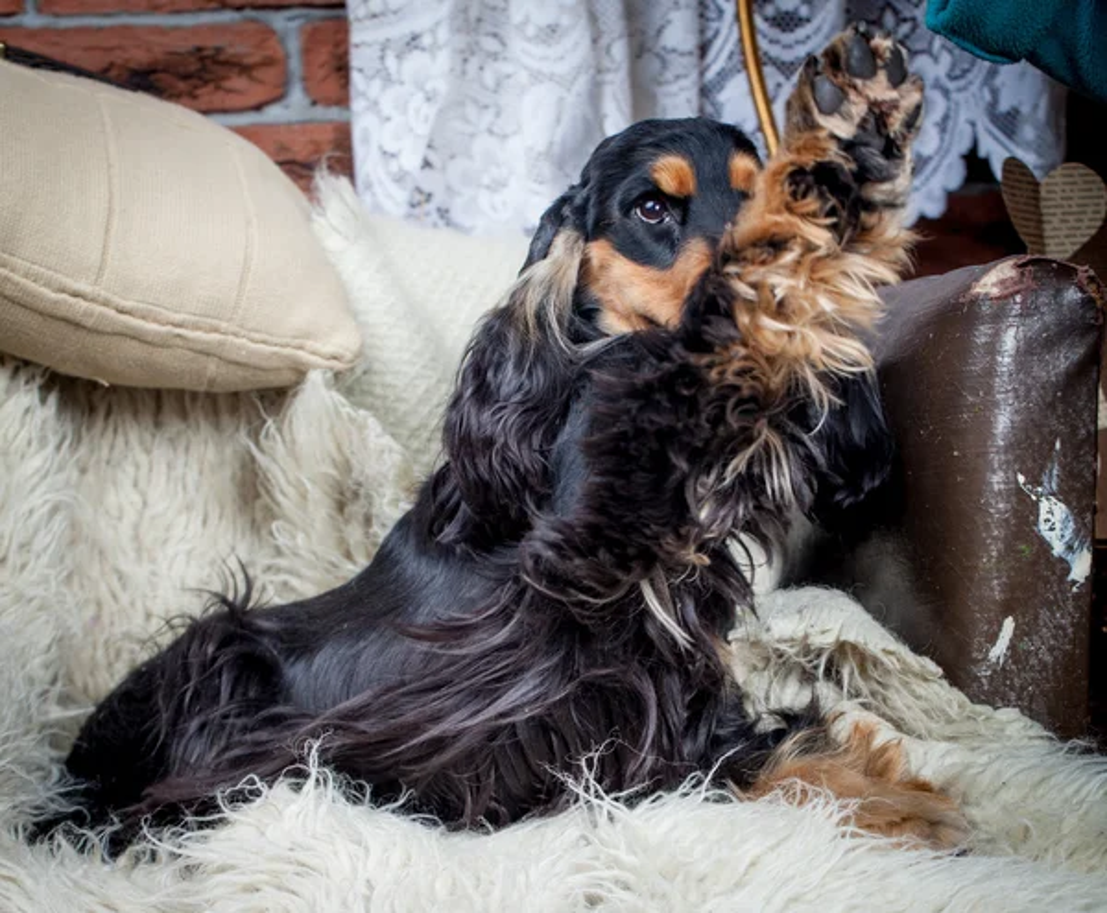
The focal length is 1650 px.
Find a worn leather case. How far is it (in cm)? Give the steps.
Location: (989, 482)
Endpoints: (989, 268), (993, 703)
Size in the image = √((993 − 989)² + (703 − 268)²) = 435 px
Physical size ≈ 26.7 cm
Distance = focal length × physical size ÷ size in the image = 1650 × 26.7 ÷ 435 = 101.3 cm
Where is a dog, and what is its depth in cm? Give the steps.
Location: (587, 506)
Endpoints: (130, 838), (919, 85)
Size in the image = √((919 − 130)² + (838 − 85)²) = 1091 px
Physical size ≈ 64.3 cm
Distance = focal length × physical size ÷ size in the image = 1650 × 64.3 ÷ 1091 = 97.2 cm
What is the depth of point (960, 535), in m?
1.020
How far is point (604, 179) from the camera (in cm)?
102.2
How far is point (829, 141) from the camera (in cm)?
85.5
